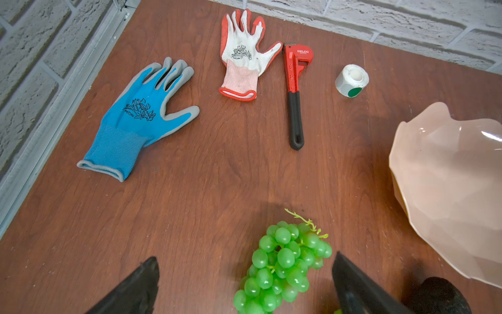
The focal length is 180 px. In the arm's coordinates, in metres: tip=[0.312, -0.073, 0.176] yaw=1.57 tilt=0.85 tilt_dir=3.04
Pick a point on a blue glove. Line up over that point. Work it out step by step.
Blue glove: at (141, 116)
Where the gripper would land: (232, 248)
Gap right in the image ≈ -0.151 m
Gap up in the image ≈ 0.185 m
Image right, in the arm's axes = (cos(yaw), sin(yaw)) = (cos(1.57), sin(1.57)) = (0.001, 1.000)
Image up, in the arm's axes = (-sin(yaw), cos(yaw)) = (-1.000, 0.001)
Move = gap right * image right + gap up * image up = -0.151 * (0.001, 1.000) + 0.185 * (-1.000, 0.001) = (-0.185, -0.151) m
Target = tip + move = (0.312, -0.073) + (-0.185, -0.151) = (0.127, -0.224) m
Length of the move = sqrt((-0.185)^2 + (-0.151)^2) = 0.239 m
Lined up before moving (within 0.02 m)? 0.239 >= 0.02, so no
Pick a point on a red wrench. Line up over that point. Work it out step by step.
Red wrench: at (295, 89)
Where the gripper would land: (232, 248)
Gap right in the image ≈ 0.113 m
Gap up in the image ≈ 0.256 m
Image right, in the arm's axes = (cos(yaw), sin(yaw)) = (cos(1.57), sin(1.57)) = (0.001, 1.000)
Image up, in the arm's axes = (-sin(yaw), cos(yaw)) = (-1.000, 0.001)
Move = gap right * image right + gap up * image up = 0.113 * (0.001, 1.000) + 0.256 * (-1.000, 0.001) = (-0.256, 0.113) m
Target = tip + move = (0.312, -0.073) + (-0.256, 0.113) = (0.056, 0.040) m
Length of the move = sqrt((-0.256)^2 + 0.113^2) = 0.280 m
Lined up before moving (within 0.02 m)? 0.280 >= 0.02, so no
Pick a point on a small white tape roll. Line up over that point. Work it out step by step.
Small white tape roll: at (351, 80)
Where the gripper would land: (232, 248)
Gap right in the image ≈ 0.222 m
Gap up in the image ≈ 0.273 m
Image right, in the arm's axes = (cos(yaw), sin(yaw)) = (cos(1.57), sin(1.57)) = (0.001, 1.000)
Image up, in the arm's axes = (-sin(yaw), cos(yaw)) = (-1.000, 0.001)
Move = gap right * image right + gap up * image up = 0.222 * (0.001, 1.000) + 0.273 * (-1.000, 0.001) = (-0.273, 0.222) m
Target = tip + move = (0.312, -0.073) + (-0.273, 0.222) = (0.039, 0.149) m
Length of the move = sqrt((-0.273)^2 + 0.222^2) = 0.352 m
Lined up before moving (within 0.02 m)? 0.352 >= 0.02, so no
